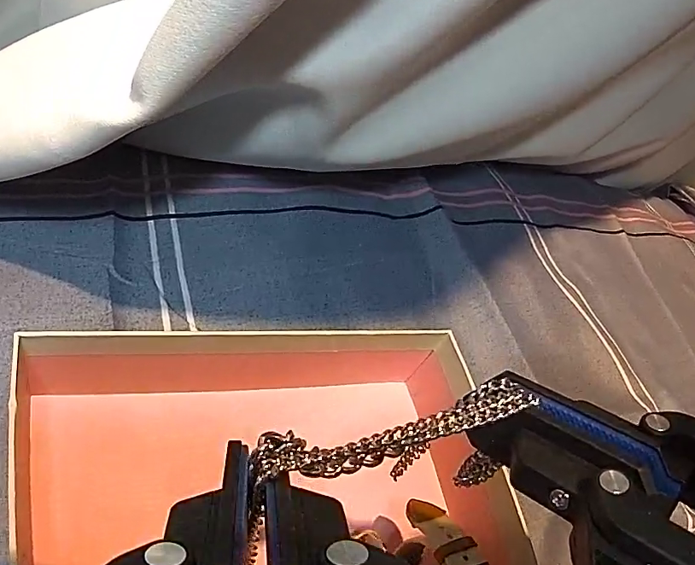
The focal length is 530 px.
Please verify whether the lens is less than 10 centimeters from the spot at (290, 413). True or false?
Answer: false
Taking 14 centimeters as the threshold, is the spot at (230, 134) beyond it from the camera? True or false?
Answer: true
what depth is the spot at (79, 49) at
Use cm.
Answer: 17.5 centimeters
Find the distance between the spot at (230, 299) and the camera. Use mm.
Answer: 279 millimeters
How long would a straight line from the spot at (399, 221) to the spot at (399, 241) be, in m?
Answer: 0.022 meters
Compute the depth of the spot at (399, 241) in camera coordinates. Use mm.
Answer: 361 millimeters
